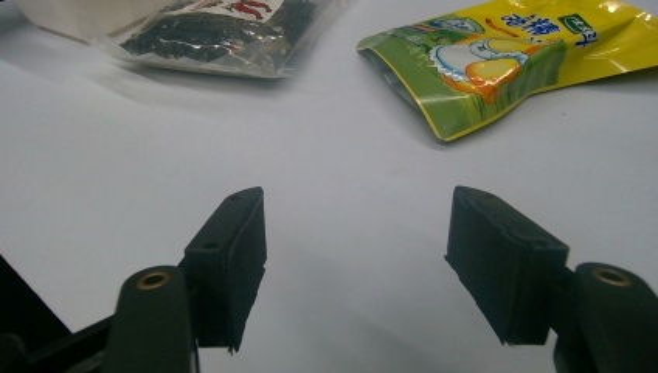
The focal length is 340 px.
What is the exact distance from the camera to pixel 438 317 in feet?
0.434

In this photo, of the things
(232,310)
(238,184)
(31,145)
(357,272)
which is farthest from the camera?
(31,145)

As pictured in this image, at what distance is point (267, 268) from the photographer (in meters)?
0.154

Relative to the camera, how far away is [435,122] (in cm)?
19.1

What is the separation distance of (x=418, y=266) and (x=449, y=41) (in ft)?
0.523

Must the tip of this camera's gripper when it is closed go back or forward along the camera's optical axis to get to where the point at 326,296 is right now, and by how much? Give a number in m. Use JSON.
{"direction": "forward", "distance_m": 0.030}

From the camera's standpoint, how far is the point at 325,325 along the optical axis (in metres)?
0.134

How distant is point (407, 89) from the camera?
0.685ft

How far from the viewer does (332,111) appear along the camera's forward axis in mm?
230

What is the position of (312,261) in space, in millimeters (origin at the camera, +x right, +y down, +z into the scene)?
(-7, 35, 154)

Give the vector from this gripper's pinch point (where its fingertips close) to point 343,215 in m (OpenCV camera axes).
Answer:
(-0.001, 0.008, 0.058)

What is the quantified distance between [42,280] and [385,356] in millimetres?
163

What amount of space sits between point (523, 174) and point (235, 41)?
0.219 meters

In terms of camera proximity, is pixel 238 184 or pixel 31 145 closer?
pixel 238 184

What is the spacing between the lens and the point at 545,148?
0.188 metres

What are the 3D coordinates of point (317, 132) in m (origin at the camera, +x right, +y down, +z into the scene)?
(-0.007, -0.034, 0.215)

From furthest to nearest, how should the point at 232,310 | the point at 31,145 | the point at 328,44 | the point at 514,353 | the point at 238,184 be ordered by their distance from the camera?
the point at 328,44
the point at 31,145
the point at 238,184
the point at 514,353
the point at 232,310

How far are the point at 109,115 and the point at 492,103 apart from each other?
266mm

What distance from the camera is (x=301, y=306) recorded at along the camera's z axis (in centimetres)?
14.0

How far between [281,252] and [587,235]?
0.138m

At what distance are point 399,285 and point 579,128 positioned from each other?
0.491 ft

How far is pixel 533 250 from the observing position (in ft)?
0.219

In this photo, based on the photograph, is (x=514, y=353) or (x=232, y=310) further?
(x=514, y=353)

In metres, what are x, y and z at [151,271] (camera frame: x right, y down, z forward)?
(-0.035, 0.017, 0.067)

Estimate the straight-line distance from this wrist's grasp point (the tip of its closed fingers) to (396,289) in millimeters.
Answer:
51

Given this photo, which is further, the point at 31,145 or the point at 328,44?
the point at 328,44

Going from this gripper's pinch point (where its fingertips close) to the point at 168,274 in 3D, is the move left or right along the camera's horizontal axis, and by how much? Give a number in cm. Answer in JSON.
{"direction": "left", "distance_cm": 4.0}
